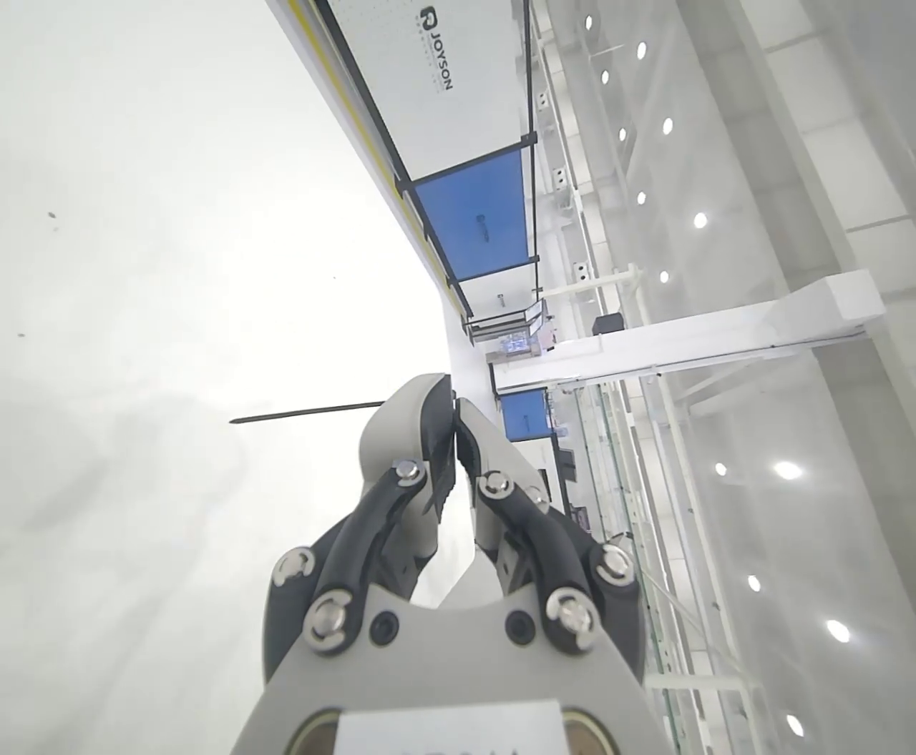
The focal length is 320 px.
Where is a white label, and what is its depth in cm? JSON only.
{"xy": [501, 727], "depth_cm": 5.0}
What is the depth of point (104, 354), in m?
0.130
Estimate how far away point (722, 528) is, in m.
3.773
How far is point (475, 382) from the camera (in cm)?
385.4
